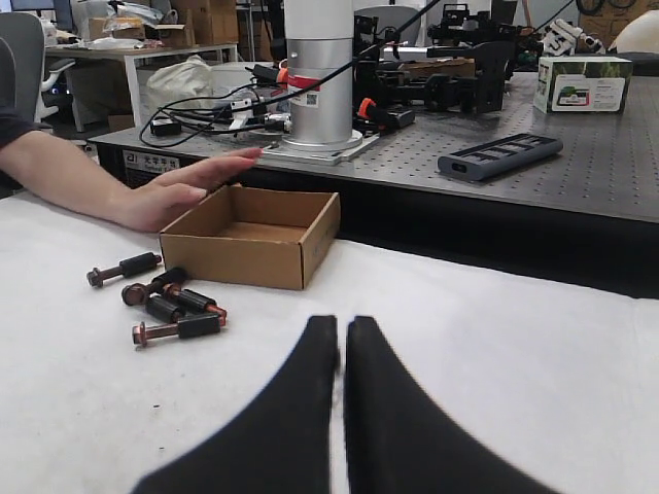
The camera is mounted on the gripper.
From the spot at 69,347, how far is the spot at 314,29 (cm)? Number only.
45.3
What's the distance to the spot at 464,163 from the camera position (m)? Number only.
0.616
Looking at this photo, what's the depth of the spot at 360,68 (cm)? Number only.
87.8
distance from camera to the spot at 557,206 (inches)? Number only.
21.8
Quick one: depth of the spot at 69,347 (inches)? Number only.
17.0
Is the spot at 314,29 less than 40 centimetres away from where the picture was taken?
no
